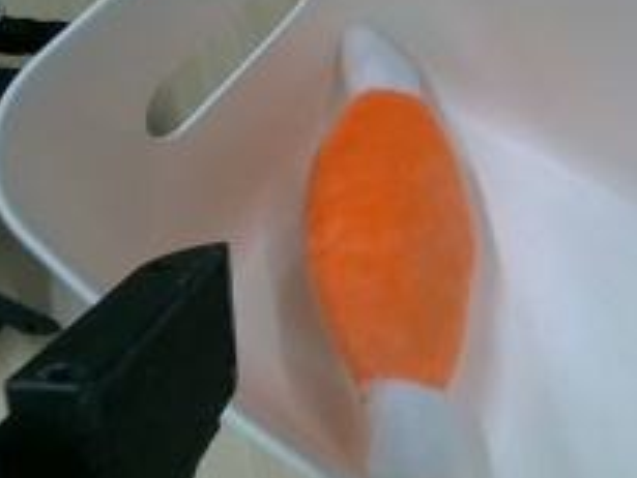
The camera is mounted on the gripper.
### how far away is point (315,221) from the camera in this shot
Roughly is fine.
~256 mm

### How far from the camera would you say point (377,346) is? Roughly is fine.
~236 mm

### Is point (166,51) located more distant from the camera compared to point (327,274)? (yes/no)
no

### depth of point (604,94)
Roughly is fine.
~274 mm

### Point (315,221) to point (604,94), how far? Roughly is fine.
~136 mm

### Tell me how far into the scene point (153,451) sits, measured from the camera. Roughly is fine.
~76 mm

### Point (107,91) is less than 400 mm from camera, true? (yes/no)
yes

